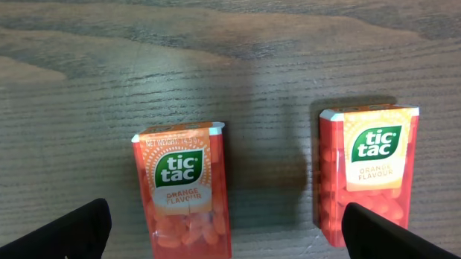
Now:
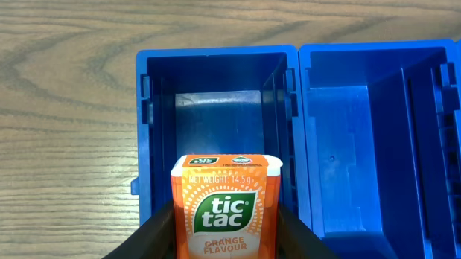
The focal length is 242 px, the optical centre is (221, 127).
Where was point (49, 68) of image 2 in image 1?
out of view
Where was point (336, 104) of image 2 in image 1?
out of view
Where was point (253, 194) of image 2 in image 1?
moved
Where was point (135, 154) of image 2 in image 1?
out of view
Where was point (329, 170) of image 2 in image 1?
out of view
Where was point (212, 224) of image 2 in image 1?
moved
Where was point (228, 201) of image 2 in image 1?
moved
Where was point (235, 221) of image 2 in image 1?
moved
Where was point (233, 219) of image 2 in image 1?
moved
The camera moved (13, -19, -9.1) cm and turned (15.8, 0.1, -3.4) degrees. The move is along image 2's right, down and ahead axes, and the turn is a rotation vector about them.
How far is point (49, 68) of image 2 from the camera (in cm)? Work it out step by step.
In image 1: out of view, so can't triangulate
Depth by eye ≈ 22.5 cm
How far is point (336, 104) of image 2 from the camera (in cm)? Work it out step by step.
In image 1: out of view, so can't triangulate
Depth by eye ≈ 22.1 cm
